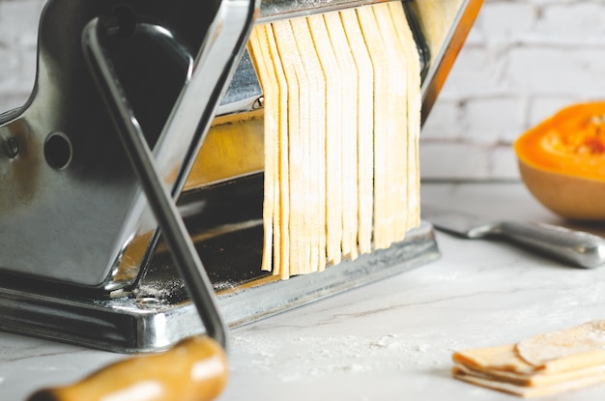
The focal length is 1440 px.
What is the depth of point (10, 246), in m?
0.587
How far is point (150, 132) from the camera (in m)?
0.534
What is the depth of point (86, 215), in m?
0.559
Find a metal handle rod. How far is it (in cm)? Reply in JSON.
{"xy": [152, 183], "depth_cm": 51.2}
